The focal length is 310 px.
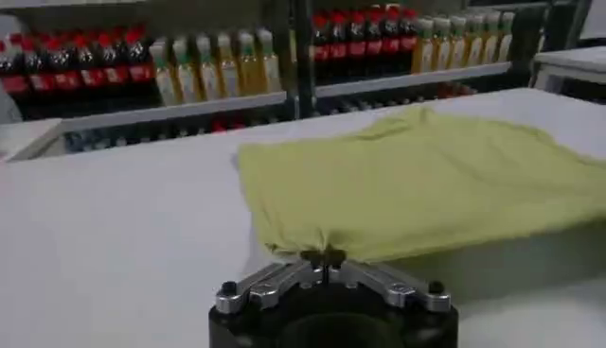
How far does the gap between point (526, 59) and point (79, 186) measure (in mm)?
1553

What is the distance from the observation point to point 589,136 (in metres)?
0.53

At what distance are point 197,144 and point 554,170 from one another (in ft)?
1.90

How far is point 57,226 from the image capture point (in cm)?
39.0

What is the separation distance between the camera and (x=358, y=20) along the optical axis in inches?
44.08

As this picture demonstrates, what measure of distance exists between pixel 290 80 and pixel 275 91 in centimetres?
9.1

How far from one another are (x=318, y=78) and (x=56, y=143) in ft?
2.73

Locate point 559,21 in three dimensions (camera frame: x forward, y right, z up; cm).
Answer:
(209.4, 171.9, 105.7)

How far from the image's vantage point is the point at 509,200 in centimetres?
37.1

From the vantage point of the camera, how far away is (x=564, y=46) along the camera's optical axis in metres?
2.06

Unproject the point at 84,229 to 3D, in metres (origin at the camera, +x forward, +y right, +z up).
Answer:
(0.381, -0.270, -0.063)

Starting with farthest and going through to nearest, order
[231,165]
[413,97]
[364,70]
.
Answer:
[413,97], [364,70], [231,165]

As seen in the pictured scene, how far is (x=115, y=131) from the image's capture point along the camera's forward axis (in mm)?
1208

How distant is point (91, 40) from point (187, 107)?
0.34 metres

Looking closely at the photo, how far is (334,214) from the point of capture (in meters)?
0.37

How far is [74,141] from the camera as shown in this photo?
119.9 cm

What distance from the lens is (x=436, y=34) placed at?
3.963 feet

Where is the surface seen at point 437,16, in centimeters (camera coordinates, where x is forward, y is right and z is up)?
(127.8, 55.2, 66.6)

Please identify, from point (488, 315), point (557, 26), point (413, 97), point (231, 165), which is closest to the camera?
point (488, 315)

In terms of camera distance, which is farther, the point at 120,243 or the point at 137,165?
the point at 137,165

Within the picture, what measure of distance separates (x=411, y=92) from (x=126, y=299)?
145.1 cm

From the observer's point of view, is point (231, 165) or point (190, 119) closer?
point (231, 165)

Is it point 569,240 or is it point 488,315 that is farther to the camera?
point 569,240
